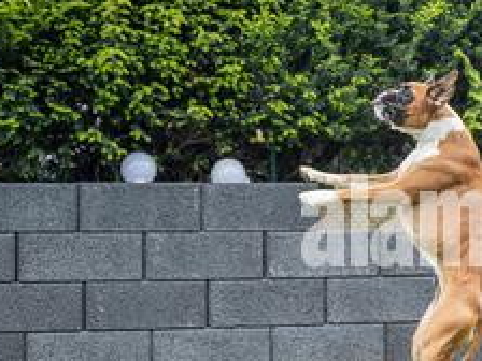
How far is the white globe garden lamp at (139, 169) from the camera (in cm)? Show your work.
Edges: (120, 167), (157, 167)
Real span ~ 22.3 cm
Span in pixels = 157 - 120 = 37 px
Focal length ~ 1300 px
Distance = focal length * real span / span in pixels = 1300 * 22.3 / 37 = 783.5 cm
